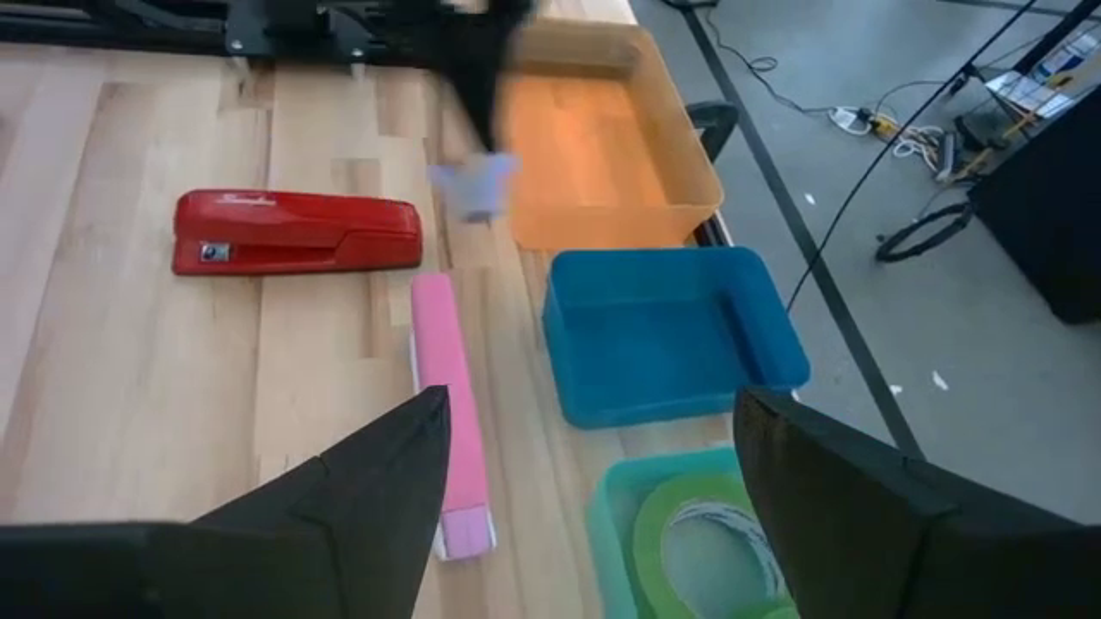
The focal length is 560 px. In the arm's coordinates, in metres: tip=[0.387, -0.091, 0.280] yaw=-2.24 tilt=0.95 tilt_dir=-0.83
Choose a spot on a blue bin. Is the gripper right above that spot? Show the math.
Blue bin: pixel (666, 325)
Where the gripper would land: (462, 588)
Gap right in the image ≈ 0.158 m
Gap up in the image ≈ 0.209 m
Image right, in the arm's axes = (cos(yaw), sin(yaw)) = (cos(-2.24), sin(-2.24)) = (-0.620, -0.784)
Image up, in the arm's axes = (-sin(yaw), cos(yaw)) = (0.784, -0.620)
Move = gap right · image right + gap up · image up = 0.158 · (-0.620, -0.784) + 0.209 · (0.784, -0.620) = (0.066, -0.253) m
Goal = tip + move = (0.387, -0.091) + (0.066, -0.253) = (0.453, -0.344) m
Length of the move = √(0.066² + (-0.253)²) = 0.261 m
Lined up (within 0.02 m)? 0.261 ≥ 0.02, so no
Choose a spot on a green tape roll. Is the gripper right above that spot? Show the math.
Green tape roll: pixel (709, 497)
Where the gripper would land: (462, 588)
Gap right in the image ≈ 0.166 m
Gap up in the image ≈ 0.058 m
Image right, in the arm's axes = (cos(yaw), sin(yaw)) = (cos(-2.24), sin(-2.24)) = (-0.620, -0.784)
Image up, in the arm's axes = (-sin(yaw), cos(yaw)) = (0.784, -0.620)
Move = gap right · image right + gap up · image up = 0.166 · (-0.620, -0.784) + 0.058 · (0.784, -0.620) = (-0.057, -0.166) m
Goal = tip + move = (0.387, -0.091) + (-0.057, -0.166) = (0.330, -0.257) m
Length of the move = √((-0.057)² + (-0.166)²) = 0.176 m
Lined up (within 0.02 m)? 0.176 ≥ 0.02, so no
